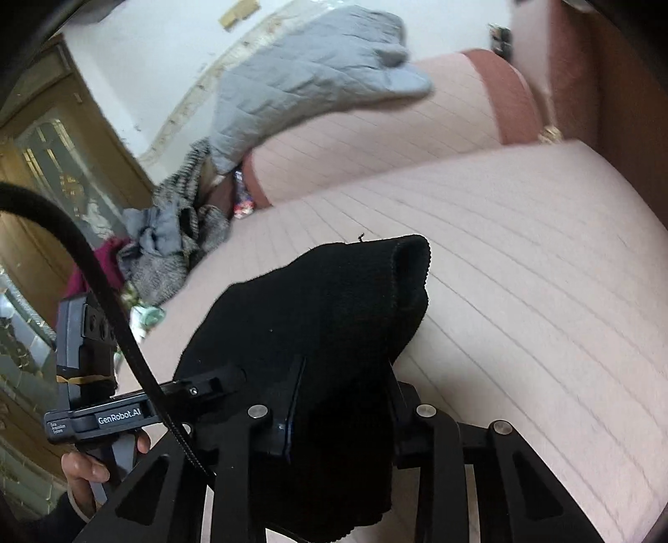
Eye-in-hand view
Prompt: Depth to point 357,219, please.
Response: Roughly 391 millimetres from the viewpoint.

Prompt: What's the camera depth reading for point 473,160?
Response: Roughly 371 millimetres from the viewpoint.

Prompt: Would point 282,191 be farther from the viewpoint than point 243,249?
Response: Yes.

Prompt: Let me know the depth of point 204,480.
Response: The depth is 57 millimetres.

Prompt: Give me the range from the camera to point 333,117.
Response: I'd estimate 488 millimetres.

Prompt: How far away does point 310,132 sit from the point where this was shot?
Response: Roughly 534 millimetres from the viewpoint.

